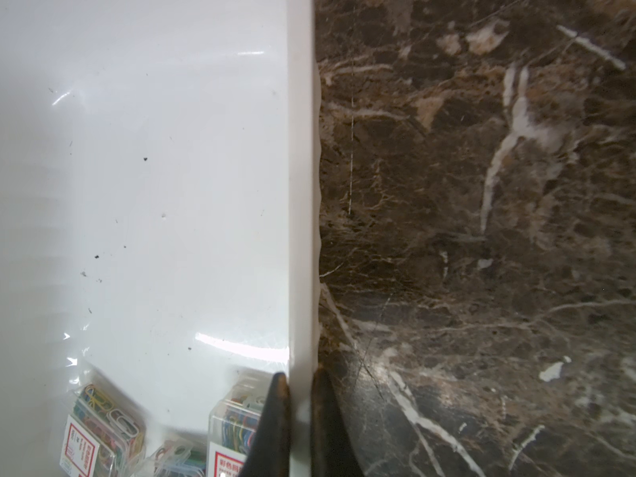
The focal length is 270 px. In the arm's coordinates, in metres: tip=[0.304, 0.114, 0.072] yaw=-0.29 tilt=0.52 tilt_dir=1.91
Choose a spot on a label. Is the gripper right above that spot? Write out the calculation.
Label: pixel (80, 448)
Going straight down, the gripper lands at: (302, 389)
Error right in the picture ≈ -0.171 m
Error up in the picture ≈ -0.091 m
Picture right, in the arm's axes = (cos(yaw), sin(yaw)) = (cos(-0.29), sin(-0.29)) = (0.958, -0.286)
Picture up, in the arm's axes = (-sin(yaw), cos(yaw)) = (0.286, 0.958)
Move = error right × picture right + error up × picture up = -0.171 × (0.958, -0.286) + (-0.091) × (0.286, 0.958) = (-0.190, -0.038) m
New position = tip + move = (0.304, 0.114) + (-0.190, -0.038) = (0.114, 0.076) m
Distance to move = √((-0.190)² + (-0.038)²) = 0.194 m
Lined up (within 0.02 m)? 0.194 ≥ 0.02, so no
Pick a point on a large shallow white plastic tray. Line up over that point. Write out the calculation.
Large shallow white plastic tray: pixel (120, 159)
Going straight down, the gripper lands at: (302, 389)
Error right in the picture ≈ -0.136 m
Error up in the picture ≈ 0.092 m
Picture right, in the arm's axes = (cos(yaw), sin(yaw)) = (cos(-0.29), sin(-0.29)) = (0.958, -0.286)
Picture up, in the arm's axes = (-sin(yaw), cos(yaw)) = (0.286, 0.958)
Move = error right × picture right + error up × picture up = -0.136 × (0.958, -0.286) + 0.092 × (0.286, 0.958) = (-0.104, 0.127) m
New position = tip + move = (0.304, 0.114) + (-0.104, 0.127) = (0.200, 0.241) m
Distance to move = √((-0.104)² + 0.127²) = 0.164 m
Lined up before moving (within 0.02 m)? 0.164 ≥ 0.02, so no
